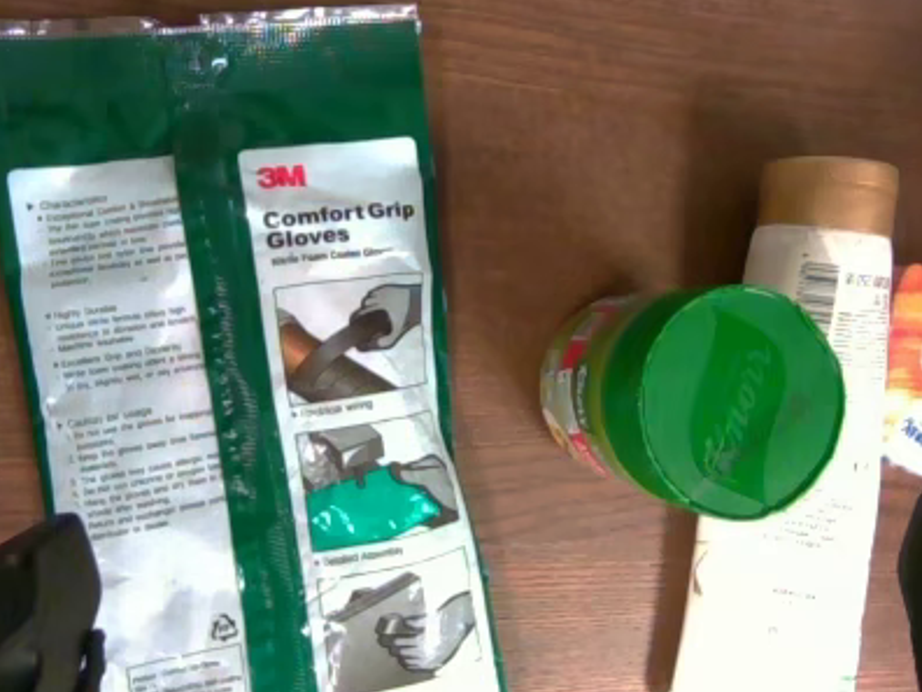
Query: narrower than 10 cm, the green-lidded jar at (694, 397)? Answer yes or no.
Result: yes
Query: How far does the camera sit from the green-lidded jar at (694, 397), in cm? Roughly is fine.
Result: 21
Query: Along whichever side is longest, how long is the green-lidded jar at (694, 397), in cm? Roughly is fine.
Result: 10
